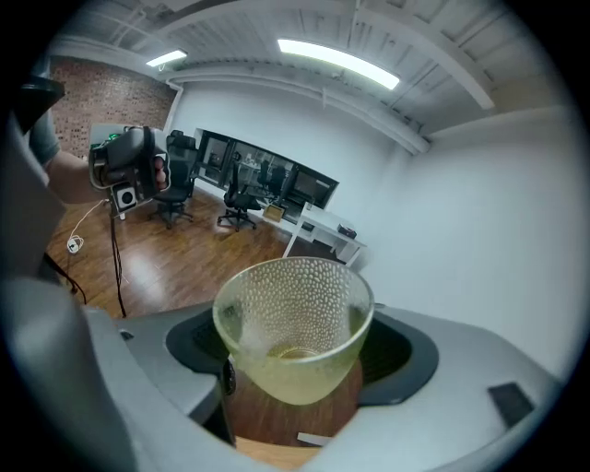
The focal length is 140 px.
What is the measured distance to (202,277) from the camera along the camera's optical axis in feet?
3.608

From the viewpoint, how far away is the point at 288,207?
8.971 ft

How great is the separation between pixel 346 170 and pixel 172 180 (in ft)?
7.817

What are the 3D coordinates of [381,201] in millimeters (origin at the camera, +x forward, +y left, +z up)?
(1890, -1324, 487)

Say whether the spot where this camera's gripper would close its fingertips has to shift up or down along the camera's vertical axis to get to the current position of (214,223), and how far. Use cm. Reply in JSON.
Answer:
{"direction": "up", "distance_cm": 19.9}

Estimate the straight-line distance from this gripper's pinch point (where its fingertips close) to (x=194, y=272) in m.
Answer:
1.368

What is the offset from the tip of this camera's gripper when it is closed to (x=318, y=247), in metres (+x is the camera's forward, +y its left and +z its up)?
(2.437, -0.465, -0.205)

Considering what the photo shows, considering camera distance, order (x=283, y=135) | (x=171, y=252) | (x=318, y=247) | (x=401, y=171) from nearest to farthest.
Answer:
(x=171, y=252), (x=401, y=171), (x=283, y=135), (x=318, y=247)

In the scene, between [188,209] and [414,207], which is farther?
[188,209]

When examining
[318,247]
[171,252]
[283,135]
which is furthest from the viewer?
[318,247]

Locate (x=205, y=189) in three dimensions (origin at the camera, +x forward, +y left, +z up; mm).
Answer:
(2835, 2037, 1017)

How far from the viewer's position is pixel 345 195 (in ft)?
7.131

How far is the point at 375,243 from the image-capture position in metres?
1.716

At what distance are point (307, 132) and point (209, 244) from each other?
7.079 feet

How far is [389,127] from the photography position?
3.937 ft

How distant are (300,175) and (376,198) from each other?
1358mm

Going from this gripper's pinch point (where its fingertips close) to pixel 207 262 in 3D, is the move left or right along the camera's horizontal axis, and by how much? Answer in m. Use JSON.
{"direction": "left", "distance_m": 0.856}

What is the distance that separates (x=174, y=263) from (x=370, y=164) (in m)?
2.810

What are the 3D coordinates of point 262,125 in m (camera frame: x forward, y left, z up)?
(2.014, 0.534, 1.839)

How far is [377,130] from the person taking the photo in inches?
66.14

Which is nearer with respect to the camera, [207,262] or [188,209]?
[207,262]

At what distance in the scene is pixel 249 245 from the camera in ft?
5.872

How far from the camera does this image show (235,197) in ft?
5.476

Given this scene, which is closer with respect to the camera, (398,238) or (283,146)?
(398,238)

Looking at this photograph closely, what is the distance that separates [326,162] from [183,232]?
7.390ft

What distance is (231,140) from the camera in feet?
7.756

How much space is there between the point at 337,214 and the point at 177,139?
2.503 metres
